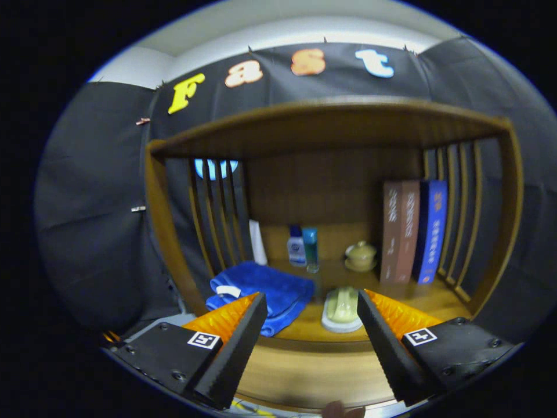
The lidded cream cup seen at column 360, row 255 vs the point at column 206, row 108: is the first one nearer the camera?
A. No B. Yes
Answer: B
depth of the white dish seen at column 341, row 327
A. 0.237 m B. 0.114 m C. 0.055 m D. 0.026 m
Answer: A
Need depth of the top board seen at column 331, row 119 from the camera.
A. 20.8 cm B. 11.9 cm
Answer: A
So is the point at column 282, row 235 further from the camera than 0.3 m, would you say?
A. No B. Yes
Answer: B
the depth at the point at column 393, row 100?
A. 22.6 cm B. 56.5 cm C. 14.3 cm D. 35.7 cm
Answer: C
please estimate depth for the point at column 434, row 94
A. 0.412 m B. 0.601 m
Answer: B
